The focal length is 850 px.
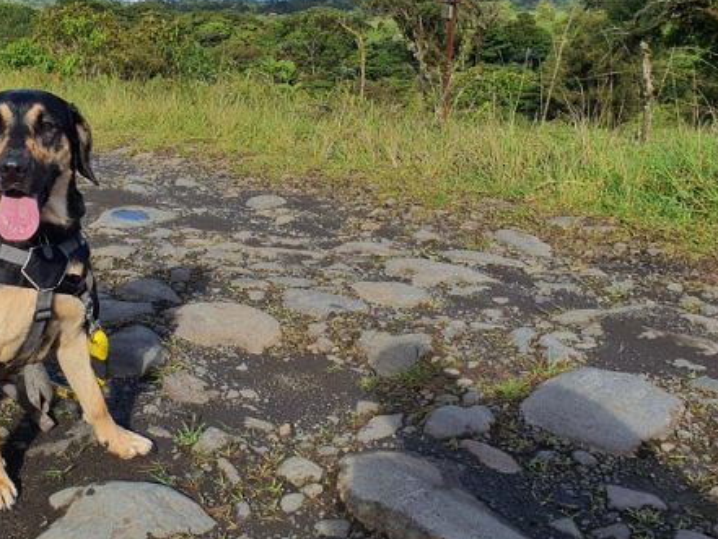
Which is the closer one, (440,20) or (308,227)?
(308,227)

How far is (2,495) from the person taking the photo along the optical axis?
2669mm

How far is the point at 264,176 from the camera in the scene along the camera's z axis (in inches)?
294

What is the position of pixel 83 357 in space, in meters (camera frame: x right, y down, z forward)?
(-1.01, 0.32, 3.05)

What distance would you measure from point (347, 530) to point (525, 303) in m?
2.24

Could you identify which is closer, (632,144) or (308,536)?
(308,536)

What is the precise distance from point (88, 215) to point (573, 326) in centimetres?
344

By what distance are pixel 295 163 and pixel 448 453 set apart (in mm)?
4949

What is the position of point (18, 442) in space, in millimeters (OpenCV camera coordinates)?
(-1259, 641, 3080)

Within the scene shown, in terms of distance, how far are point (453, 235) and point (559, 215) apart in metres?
0.91

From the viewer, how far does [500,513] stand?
9.18 ft

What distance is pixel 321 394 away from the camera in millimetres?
3545

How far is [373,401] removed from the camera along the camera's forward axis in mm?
3517

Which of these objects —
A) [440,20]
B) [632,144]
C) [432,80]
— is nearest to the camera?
[632,144]

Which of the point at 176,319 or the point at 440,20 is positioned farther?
the point at 440,20

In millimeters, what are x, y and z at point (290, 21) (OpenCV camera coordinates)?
(-3347, -12234, 40889)

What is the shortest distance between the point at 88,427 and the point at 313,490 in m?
0.91

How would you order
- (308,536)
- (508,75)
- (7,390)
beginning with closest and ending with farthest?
(308,536) → (7,390) → (508,75)

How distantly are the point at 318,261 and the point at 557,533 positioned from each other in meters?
2.74

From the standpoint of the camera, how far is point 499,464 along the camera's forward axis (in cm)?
310

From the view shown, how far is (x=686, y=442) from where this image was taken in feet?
10.8

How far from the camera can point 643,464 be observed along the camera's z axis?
316 cm

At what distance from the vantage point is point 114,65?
43.0 feet
